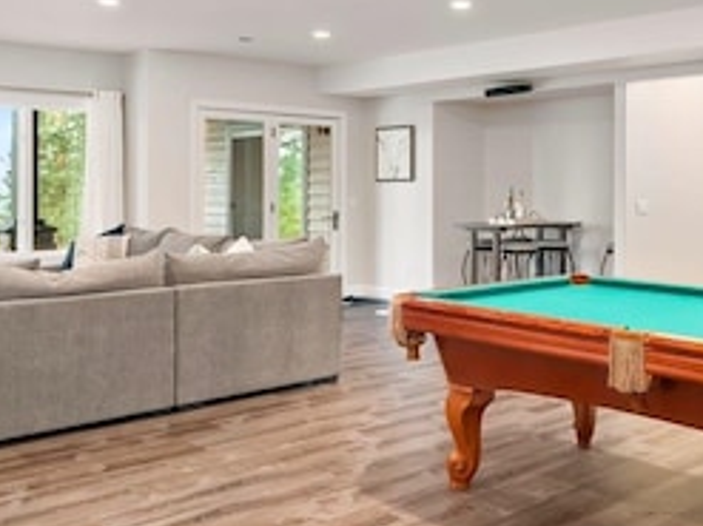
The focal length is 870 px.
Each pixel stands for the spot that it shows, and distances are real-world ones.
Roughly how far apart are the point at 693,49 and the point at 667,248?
2.05 m

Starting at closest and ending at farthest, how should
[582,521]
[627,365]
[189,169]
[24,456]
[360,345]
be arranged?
[627,365], [582,521], [24,456], [360,345], [189,169]

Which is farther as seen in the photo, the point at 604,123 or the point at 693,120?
the point at 604,123

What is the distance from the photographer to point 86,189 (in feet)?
28.3

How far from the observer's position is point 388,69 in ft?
28.3

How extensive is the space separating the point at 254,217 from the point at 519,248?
2788 mm

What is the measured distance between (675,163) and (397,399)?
3.77m

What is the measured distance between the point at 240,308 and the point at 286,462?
1374mm

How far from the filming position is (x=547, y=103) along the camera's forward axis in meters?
9.33

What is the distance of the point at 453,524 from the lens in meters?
3.35

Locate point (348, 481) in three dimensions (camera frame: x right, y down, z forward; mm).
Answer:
(7, 927, 3845)

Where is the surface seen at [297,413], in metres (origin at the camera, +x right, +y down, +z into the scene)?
(-0.28, 0.82, 5.00)

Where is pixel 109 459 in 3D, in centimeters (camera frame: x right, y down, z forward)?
(-110, 90, 430)

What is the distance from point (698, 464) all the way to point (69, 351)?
3.15 meters

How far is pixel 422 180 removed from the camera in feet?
30.9

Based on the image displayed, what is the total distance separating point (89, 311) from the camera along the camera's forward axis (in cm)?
473

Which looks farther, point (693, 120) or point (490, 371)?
point (693, 120)

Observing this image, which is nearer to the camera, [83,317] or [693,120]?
[83,317]

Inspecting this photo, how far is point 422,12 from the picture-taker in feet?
20.9

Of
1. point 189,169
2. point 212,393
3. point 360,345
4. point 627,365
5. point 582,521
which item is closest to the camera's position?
point 627,365

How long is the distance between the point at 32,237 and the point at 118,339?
160 inches

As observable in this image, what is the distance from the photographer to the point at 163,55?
832 cm

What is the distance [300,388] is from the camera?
18.4 ft
